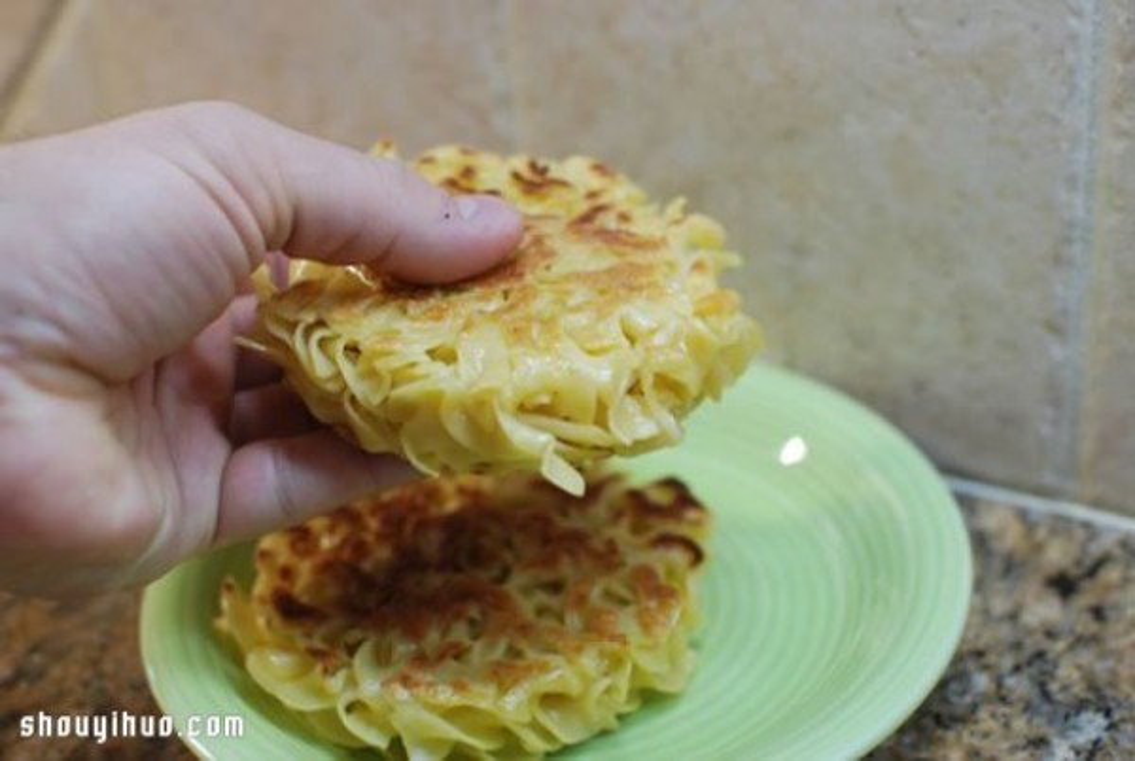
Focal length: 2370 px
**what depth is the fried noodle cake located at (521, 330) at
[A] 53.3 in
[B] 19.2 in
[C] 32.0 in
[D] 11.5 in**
[B] 19.2 in

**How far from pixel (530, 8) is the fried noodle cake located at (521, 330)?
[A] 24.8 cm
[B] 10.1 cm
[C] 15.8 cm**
[C] 15.8 cm

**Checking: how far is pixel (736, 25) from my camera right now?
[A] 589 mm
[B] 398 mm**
[A] 589 mm

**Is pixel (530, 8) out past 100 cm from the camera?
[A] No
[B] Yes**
[A] No

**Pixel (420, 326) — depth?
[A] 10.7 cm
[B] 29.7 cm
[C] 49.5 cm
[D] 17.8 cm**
[C] 49.5 cm

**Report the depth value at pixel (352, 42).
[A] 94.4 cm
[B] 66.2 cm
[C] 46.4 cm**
[B] 66.2 cm

